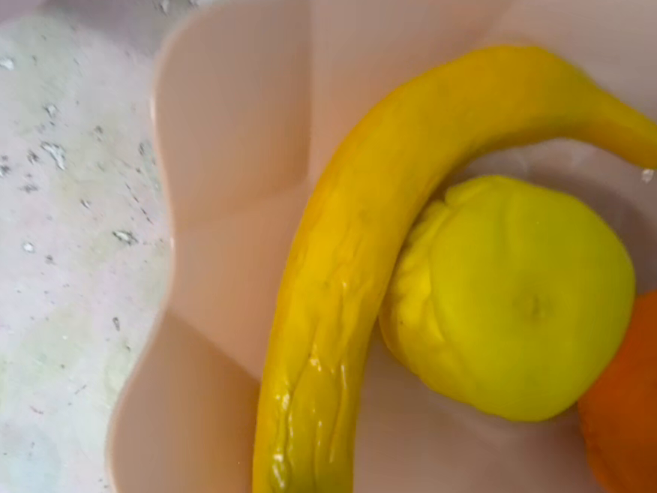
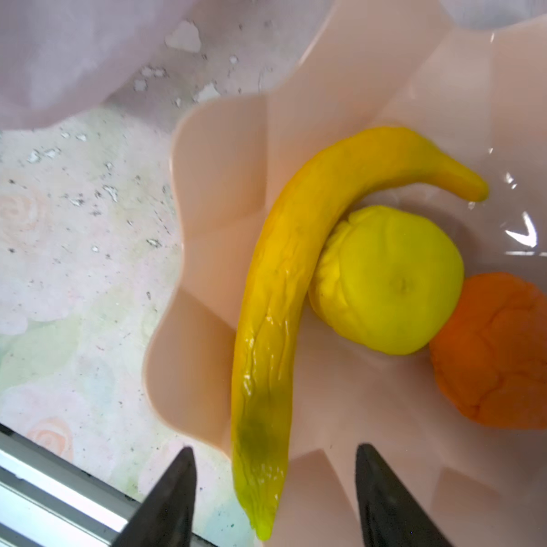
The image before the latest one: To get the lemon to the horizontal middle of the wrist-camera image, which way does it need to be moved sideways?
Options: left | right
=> left
